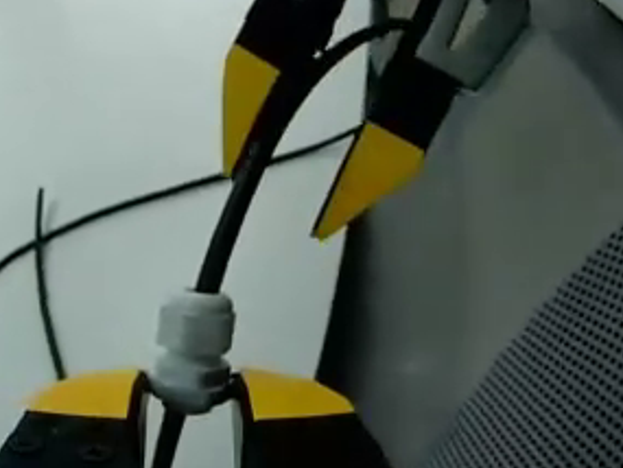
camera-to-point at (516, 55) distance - 0.24 m
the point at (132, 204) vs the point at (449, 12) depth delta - 0.27 m
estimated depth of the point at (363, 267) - 0.36 m
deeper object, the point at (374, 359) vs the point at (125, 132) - the point at (125, 132)
